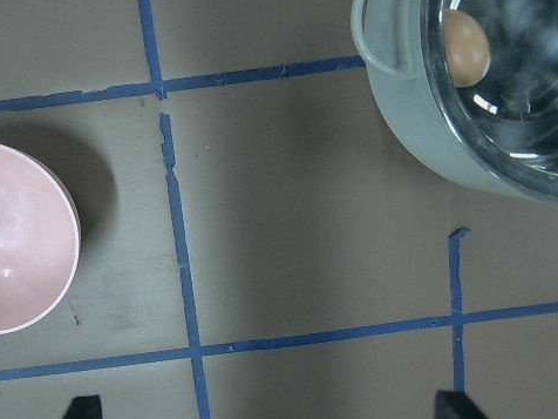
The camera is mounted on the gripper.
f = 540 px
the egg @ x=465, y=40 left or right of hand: right
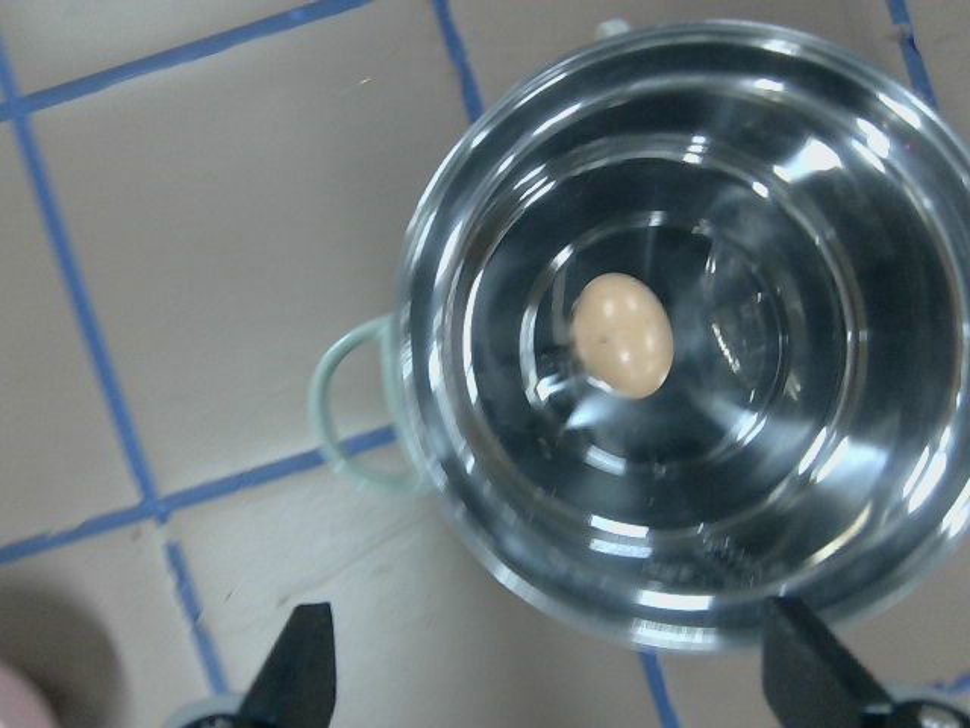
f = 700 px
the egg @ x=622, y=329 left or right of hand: right
